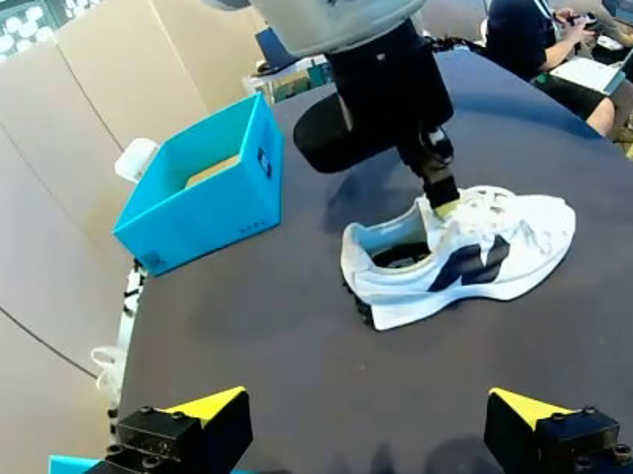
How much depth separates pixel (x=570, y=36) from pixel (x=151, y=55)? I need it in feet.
4.1

